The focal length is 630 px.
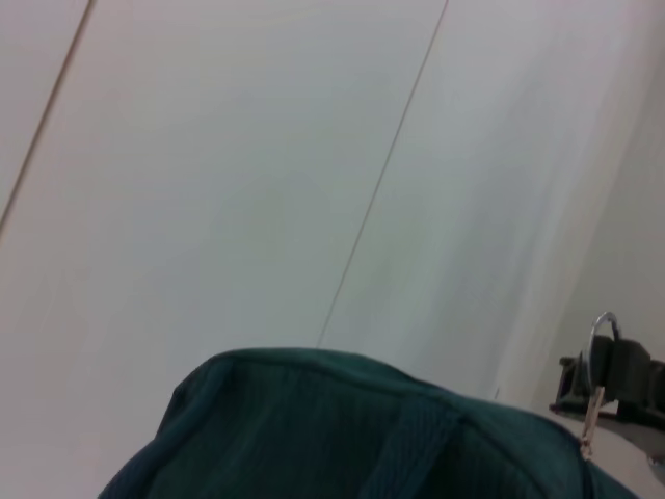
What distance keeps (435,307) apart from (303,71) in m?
0.454

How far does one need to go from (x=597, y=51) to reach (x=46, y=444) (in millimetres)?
1028

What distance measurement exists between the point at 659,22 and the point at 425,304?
94.4 cm

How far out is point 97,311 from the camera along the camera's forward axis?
1.397 ft

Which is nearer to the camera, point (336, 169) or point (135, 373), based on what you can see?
point (135, 373)

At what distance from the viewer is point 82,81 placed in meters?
0.368

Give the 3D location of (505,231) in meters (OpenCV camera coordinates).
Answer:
(0.282, -0.033, 0.999)

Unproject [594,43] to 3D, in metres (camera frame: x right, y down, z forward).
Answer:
(0.445, -0.346, 1.058)

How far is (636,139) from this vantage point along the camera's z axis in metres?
1.447

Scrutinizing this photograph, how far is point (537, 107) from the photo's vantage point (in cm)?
95.0

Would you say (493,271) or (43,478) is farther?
(493,271)

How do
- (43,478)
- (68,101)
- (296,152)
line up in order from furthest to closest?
(296,152) → (43,478) → (68,101)

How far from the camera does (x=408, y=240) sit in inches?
29.67

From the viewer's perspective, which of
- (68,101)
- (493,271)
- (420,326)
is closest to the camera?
(68,101)

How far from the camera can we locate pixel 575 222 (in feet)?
4.239

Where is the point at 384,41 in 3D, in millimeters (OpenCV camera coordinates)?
(55, -198, 595)

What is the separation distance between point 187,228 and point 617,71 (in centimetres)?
104.0

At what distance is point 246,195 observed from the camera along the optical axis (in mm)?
506

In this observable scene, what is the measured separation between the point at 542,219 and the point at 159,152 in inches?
33.77

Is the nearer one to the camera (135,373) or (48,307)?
(48,307)

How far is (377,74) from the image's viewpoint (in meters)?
0.602

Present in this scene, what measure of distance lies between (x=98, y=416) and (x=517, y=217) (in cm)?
75.9

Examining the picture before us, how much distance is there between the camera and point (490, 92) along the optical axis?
2.654 feet
